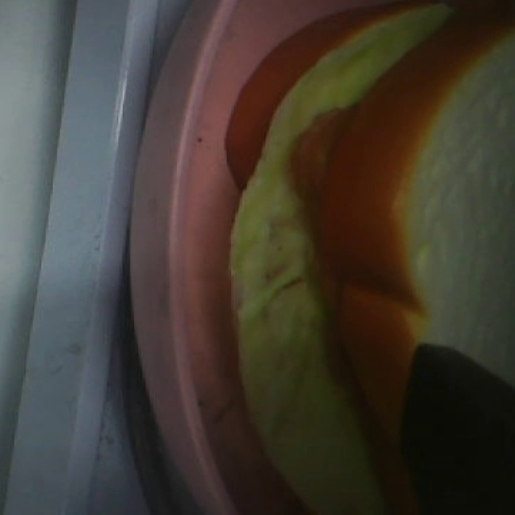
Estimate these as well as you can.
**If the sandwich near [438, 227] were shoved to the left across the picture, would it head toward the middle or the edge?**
the middle

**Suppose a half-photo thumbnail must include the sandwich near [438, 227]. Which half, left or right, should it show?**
right

